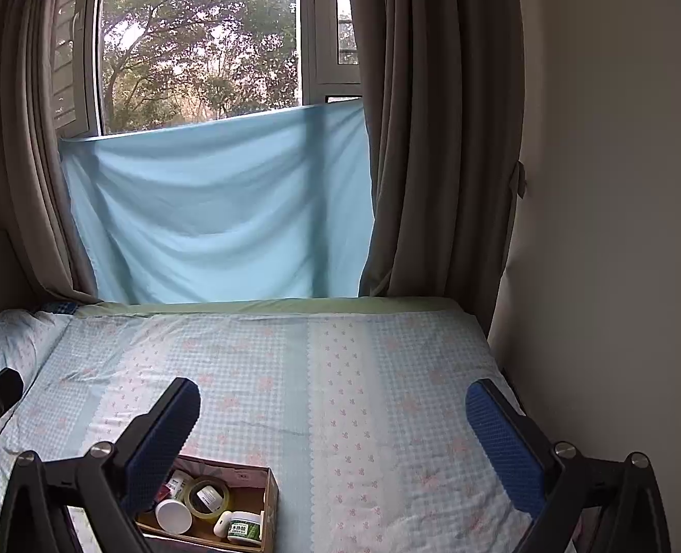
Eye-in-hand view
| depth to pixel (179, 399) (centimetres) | 9.1 |
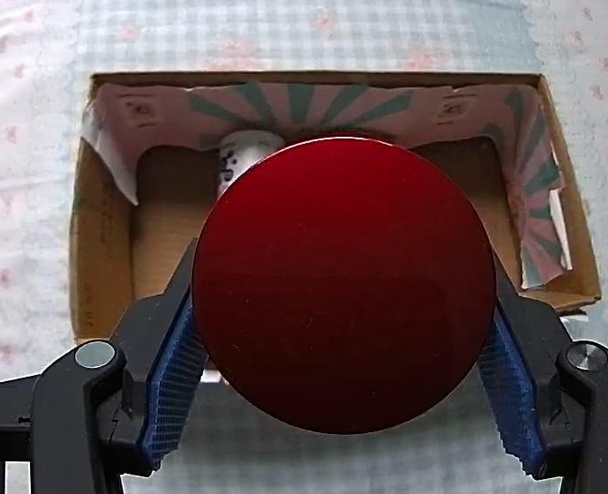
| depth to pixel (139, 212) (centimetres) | 40.1 |
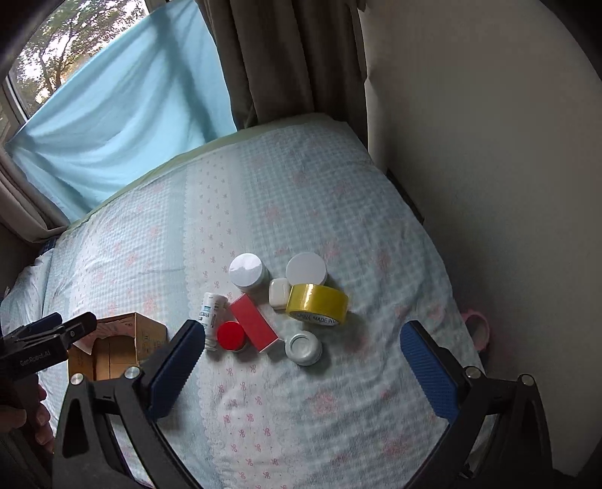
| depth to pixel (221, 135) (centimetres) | 93.0 |
